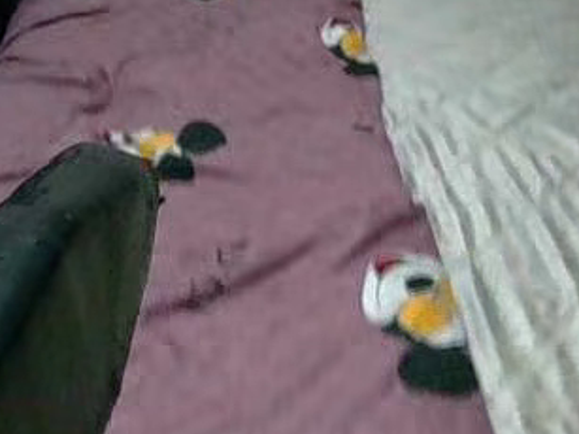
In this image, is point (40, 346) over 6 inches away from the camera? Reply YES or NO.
NO
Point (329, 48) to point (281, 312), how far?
approximately 17 inches
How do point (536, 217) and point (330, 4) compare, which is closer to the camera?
point (536, 217)
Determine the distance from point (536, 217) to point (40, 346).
approximately 25 inches
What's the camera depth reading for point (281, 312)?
approximately 22 inches
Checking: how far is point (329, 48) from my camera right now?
approximately 35 inches
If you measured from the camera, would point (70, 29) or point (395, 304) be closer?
point (395, 304)
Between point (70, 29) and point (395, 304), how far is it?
approximately 26 inches
